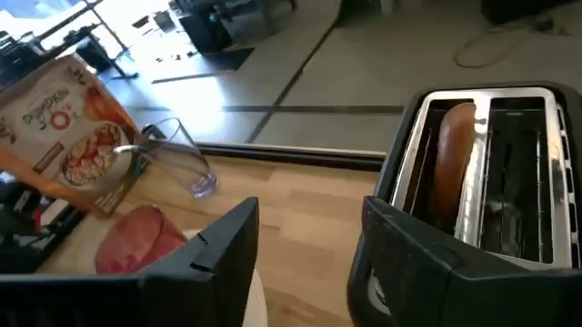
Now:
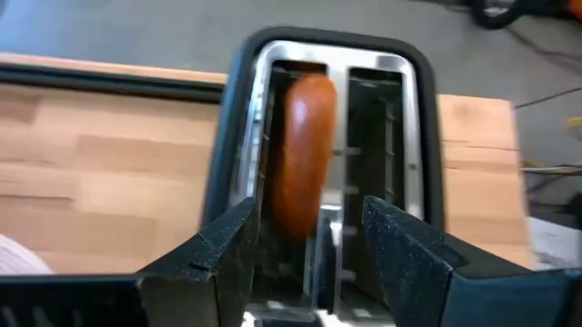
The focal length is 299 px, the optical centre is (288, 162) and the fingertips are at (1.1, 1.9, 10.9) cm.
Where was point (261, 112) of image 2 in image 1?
[419, 142]
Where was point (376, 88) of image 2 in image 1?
[523, 115]
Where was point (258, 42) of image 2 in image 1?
[421, 94]
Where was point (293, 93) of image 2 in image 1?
[443, 120]
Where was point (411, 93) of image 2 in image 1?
[552, 110]
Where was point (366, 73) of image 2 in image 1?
[512, 104]
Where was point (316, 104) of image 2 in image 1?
[458, 119]
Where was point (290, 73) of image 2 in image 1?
[444, 109]
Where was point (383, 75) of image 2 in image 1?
[527, 104]
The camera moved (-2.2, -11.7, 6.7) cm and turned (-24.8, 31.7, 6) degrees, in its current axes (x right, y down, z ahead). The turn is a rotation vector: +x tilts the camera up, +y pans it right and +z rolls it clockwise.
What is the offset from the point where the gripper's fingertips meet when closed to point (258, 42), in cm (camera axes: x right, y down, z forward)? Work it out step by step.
In image 1: (421, 94)
Lens distortion: small
Without the rotation = (421, 94) rotated by (24.8, -31.7, -6) degrees = (238, -65)
Disparity in y = -65 − 42 = -107 px
Pixels from centre = -65 − 162 = -227 px
Depth = (focal length × move down − pixels from centre × move ahead) / disparity = (299 × (-11.7) − (-227) × 6.7) / (-107) = (-3498.3 − (-1520.9)) / (-107) = -1977.4 / (-107) = 18.5 cm
Right of the camera = (x − centre x) × depth / focal length = (258 − 288) × 18.5 / 299 = -1.9 cm
Down from the camera = (y − centre y) × depth / focal length = (42 − 162) × 18.5 / 299 = -7.4 cm
Offset = (right, down, depth) − fingertips = (-1.9, -7.4, 18.5) − (1.1, 1.9, 10.9) = (-3.0, -9.3, 7.6) cm
Would the fingertips close on that exact spot? no
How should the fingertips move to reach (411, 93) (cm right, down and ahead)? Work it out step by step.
In image 1: (552, 110)
Lens distortion: small
Without the rotation = (552, 110) rotated by (24.8, -31.7, -6) degrees = (347, -29)
Disparity in y = -29 − 93 = -122 px
Pixels from centre = -29 − 162 = -191 px
Depth = (focal length × move down − pixels from centre × move ahead) / disparity = (299 × (-11.7) − (-191) × 6.7) / (-122) = (-3498.3 − (-1279.7)) / (-122) = -2218.6 / (-122) = 18.2 cm
Right of the camera = (x − centre x) × depth / focal length = (411 − 288) × 18.2 / 299 = 7.5 cm
Down from the camera = (y − centre y) × depth / focal length = (93 − 162) × 18.2 / 299 = -4.2 cm
Offset = (right, down, depth) − fingertips = (7.5, -4.2, 18.2) − (1.1, 1.9, 10.9) = (6.4, -6.1, 7.3) cm
Would the fingertips close on that exact spot? no
